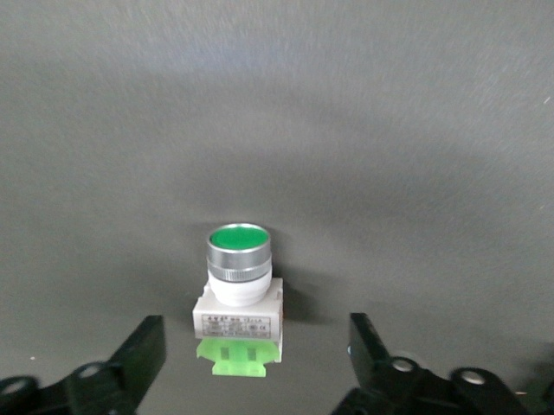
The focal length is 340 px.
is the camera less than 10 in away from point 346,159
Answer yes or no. Yes
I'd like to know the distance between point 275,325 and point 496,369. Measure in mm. 125 mm
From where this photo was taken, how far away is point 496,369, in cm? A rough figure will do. 17 cm
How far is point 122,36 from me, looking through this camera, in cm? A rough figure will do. 13 cm
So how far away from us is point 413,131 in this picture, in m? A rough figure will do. 0.14 m
